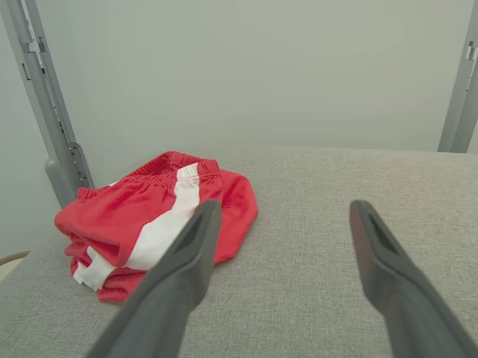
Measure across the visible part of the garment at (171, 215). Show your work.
Actual size ≈ 18.8 cm
Opposite edges: (69, 255), (250, 185)
Size in the image = √((250 − 69)² + (255 − 185)²) = 194 px
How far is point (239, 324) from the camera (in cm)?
23.8
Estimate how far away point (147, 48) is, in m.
0.74
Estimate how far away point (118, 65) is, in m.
0.77
